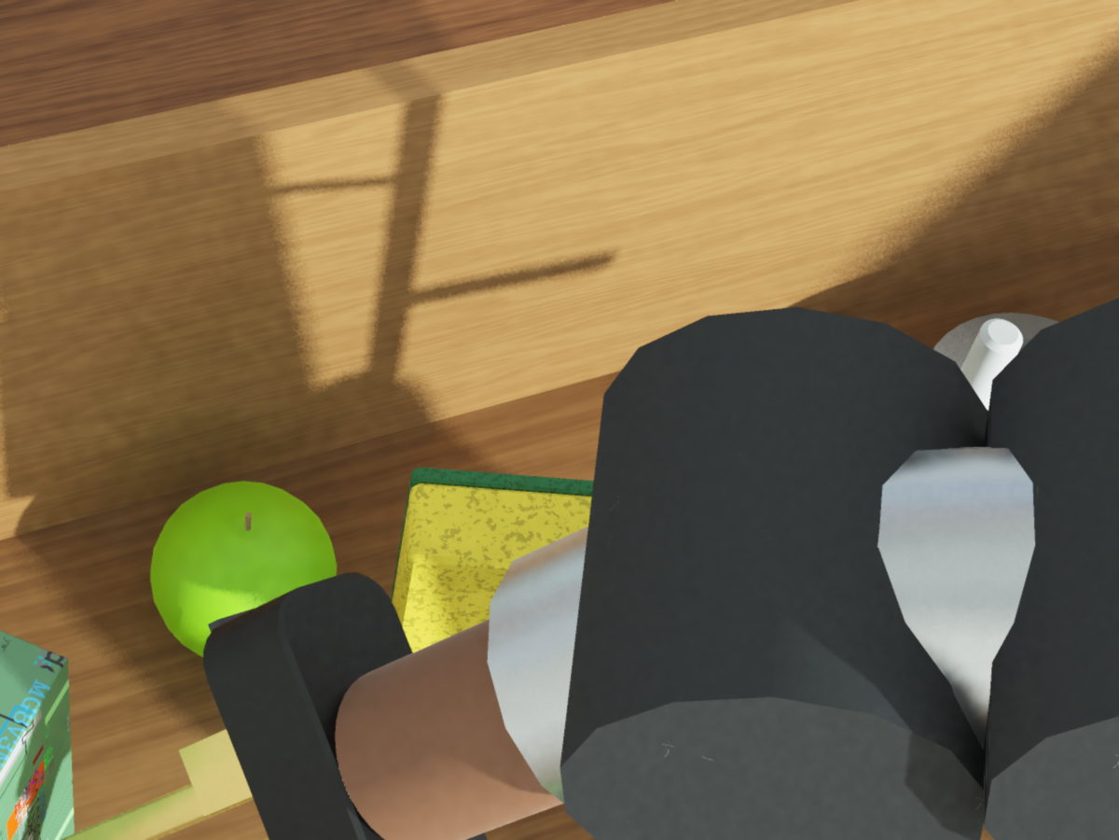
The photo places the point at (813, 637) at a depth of 576 millimetres.
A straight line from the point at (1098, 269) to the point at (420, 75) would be 449 millimetres long.
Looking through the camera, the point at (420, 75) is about 914 millimetres away.
